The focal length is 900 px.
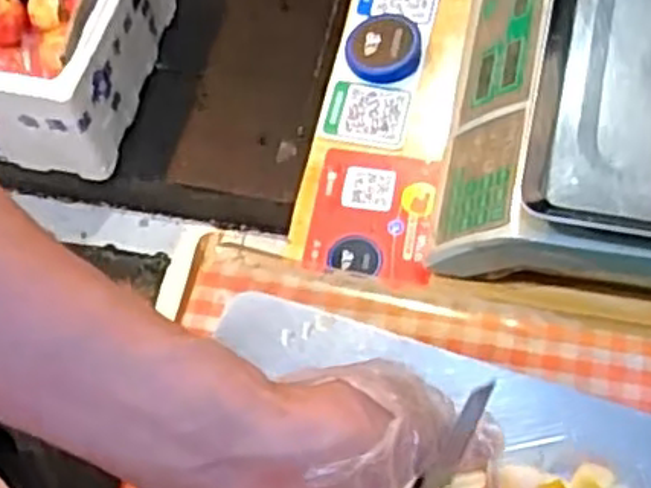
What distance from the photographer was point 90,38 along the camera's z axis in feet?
4.929

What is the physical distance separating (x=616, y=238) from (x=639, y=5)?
9.67 inches

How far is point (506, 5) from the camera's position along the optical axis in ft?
3.031

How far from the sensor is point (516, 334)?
2.035 feet

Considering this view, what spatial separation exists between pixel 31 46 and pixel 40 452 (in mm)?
1181

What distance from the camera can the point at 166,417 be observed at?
1.111 ft

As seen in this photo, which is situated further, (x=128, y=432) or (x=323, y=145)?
(x=323, y=145)

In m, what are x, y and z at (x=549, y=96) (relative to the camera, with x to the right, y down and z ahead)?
(0.201, -0.131, 0.807)

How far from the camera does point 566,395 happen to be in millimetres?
596

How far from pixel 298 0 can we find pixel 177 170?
1.578 ft

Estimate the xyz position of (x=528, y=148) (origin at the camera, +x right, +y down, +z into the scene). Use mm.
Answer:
(178, -83, 787)

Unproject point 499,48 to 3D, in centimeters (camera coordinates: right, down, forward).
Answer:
(16.9, -18.9, 87.9)

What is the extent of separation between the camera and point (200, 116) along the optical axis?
173.6 cm

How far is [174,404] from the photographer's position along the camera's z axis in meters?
0.339

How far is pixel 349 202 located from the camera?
35.04 inches

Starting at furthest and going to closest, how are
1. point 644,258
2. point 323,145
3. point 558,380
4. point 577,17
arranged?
point 323,145, point 577,17, point 644,258, point 558,380

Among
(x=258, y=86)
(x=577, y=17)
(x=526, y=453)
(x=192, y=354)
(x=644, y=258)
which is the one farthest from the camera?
(x=258, y=86)

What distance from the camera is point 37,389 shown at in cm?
34.0

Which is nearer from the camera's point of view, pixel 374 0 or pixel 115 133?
pixel 374 0

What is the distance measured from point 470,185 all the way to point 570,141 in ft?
0.315

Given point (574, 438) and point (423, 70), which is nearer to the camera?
point (574, 438)

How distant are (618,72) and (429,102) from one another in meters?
0.213

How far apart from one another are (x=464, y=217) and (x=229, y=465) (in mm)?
506
